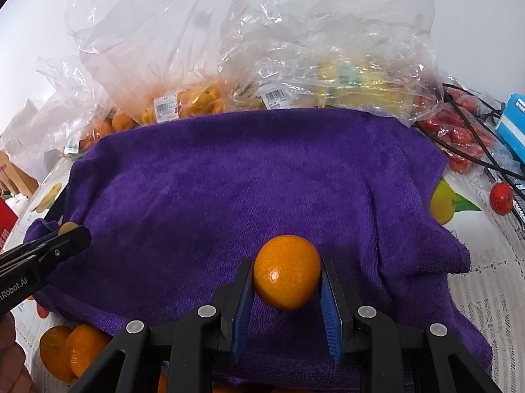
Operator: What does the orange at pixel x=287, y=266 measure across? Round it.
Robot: 3cm.
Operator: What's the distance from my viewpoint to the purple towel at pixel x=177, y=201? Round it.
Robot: 19cm.
